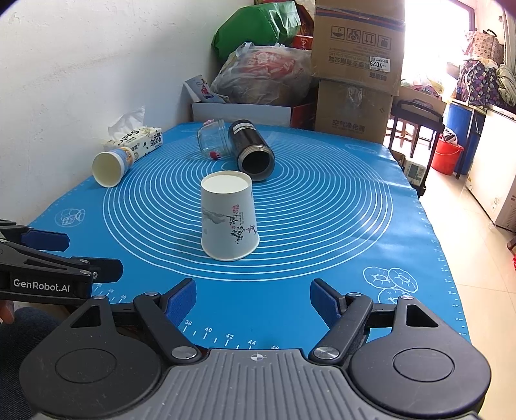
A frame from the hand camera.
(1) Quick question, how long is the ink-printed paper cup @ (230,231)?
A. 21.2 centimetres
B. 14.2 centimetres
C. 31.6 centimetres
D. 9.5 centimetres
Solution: D
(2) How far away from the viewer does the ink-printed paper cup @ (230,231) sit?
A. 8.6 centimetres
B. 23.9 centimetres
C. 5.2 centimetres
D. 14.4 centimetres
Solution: B
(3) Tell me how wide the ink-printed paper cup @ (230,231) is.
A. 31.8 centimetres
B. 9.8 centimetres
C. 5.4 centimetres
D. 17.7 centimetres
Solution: C
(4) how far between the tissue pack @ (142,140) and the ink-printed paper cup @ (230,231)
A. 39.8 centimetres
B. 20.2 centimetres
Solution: A
